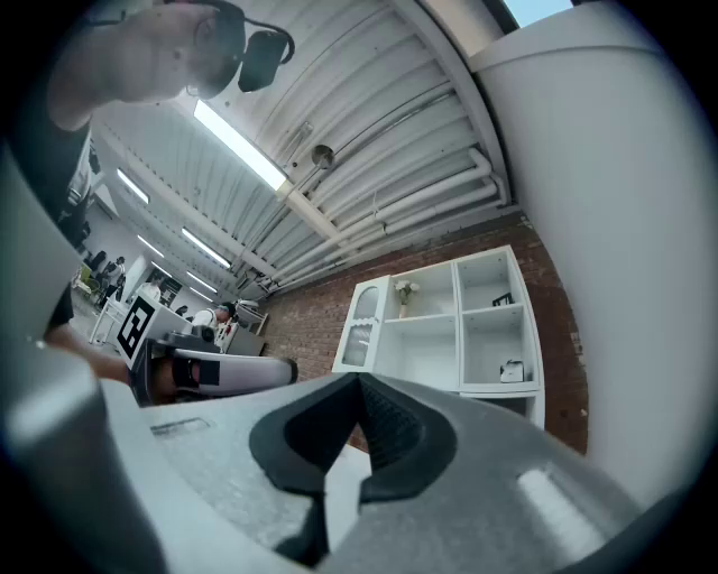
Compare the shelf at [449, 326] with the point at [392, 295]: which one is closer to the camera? The shelf at [449, 326] is the nearer one.
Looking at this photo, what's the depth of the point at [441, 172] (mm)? About 1427 millimeters.
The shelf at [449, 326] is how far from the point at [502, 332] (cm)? The distance is about 29.9 centimeters.
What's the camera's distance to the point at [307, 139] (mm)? Its depth is about 1422 millimeters.
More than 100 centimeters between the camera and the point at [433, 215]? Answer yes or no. Yes
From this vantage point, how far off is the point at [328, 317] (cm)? About 202.3 centimeters.
